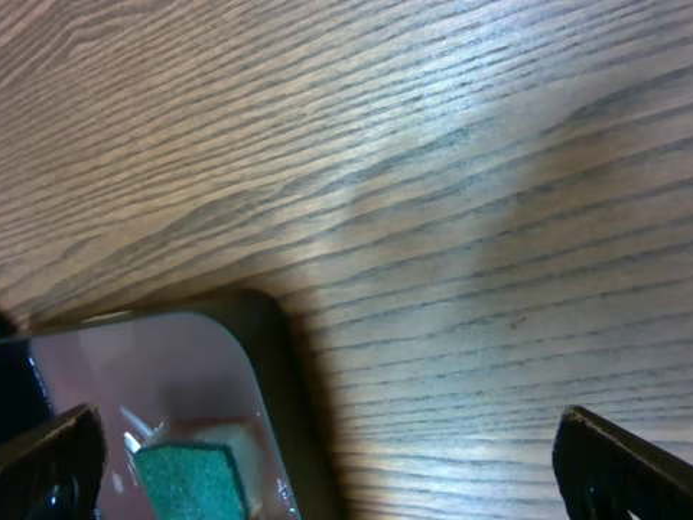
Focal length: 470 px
[INFO] estimated depth of the green sponge: 8.2 inches
[INFO] lateral and vertical fingertip move to the green sponge: 2.4 inches left / 4.0 inches down
